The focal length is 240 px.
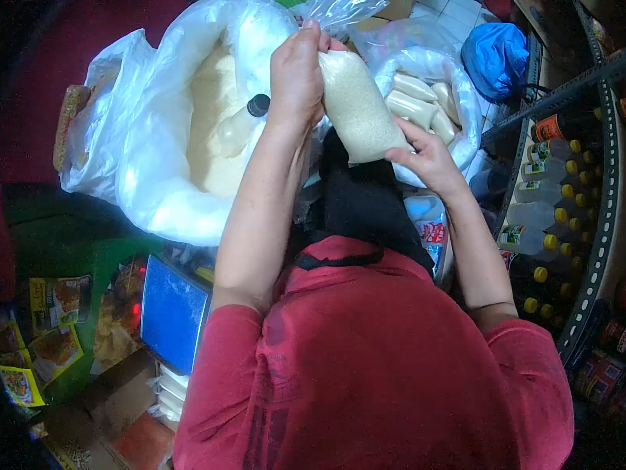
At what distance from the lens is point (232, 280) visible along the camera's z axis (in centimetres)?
25.6

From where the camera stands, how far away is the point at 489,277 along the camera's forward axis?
25.8cm

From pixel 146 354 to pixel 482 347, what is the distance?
102.3 centimetres

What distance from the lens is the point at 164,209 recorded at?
30.1 centimetres

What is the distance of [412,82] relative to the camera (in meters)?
0.509

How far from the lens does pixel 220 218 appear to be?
29.5 centimetres

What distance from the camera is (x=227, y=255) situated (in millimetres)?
252

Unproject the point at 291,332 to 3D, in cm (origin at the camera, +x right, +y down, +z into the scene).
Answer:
(-2.1, 8.4, 19.8)

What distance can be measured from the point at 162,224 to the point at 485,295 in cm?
46.9

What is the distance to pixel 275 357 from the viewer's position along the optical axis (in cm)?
19.7

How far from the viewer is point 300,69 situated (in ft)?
0.579

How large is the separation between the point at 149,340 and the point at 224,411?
0.677m

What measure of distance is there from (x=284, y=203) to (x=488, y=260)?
0.273m

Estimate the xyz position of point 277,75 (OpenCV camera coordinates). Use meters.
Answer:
(-0.038, -0.146, 0.186)

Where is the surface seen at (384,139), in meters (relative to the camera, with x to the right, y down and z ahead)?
(0.077, -0.108, 0.246)

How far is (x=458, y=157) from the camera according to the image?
468 mm
